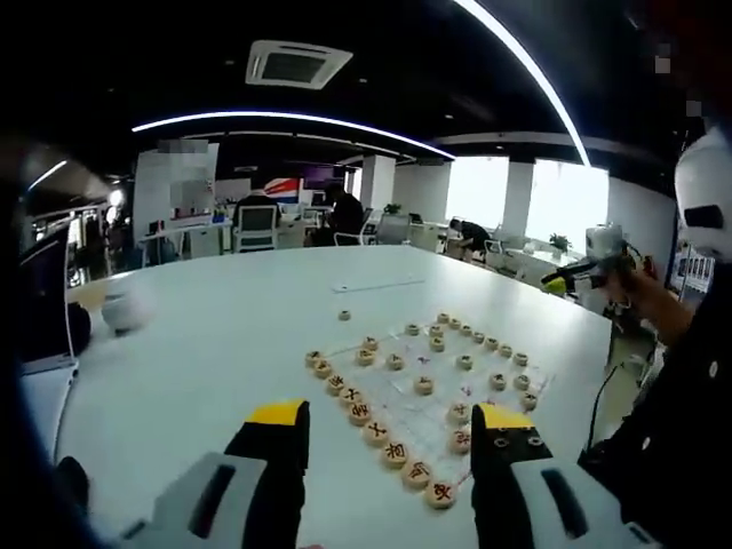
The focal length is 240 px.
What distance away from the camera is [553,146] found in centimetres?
290.9

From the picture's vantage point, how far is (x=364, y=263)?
880 millimetres

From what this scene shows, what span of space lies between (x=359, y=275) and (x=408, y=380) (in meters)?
0.47

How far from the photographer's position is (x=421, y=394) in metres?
0.28

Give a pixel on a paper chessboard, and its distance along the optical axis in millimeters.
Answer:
(444, 368), 333 millimeters

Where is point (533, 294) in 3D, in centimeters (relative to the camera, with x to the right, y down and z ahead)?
(53.3, -0.4, 74.2)

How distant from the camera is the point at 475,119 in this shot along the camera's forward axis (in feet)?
9.92

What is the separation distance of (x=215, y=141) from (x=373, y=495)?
5820 millimetres

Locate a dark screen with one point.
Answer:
(46, 300)

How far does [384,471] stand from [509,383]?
0.22m

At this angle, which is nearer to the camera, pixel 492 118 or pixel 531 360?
pixel 531 360

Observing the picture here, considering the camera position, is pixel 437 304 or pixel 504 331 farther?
pixel 437 304

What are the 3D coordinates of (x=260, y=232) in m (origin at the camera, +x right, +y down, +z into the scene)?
(-1.378, -0.701, 2.379)

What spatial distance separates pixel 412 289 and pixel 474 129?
4396 millimetres

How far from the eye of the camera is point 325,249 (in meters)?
1.05

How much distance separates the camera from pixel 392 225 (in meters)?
3.18

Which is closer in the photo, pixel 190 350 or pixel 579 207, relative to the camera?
pixel 190 350

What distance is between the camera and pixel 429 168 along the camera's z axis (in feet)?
17.56

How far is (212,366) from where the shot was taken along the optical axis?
10.48 inches
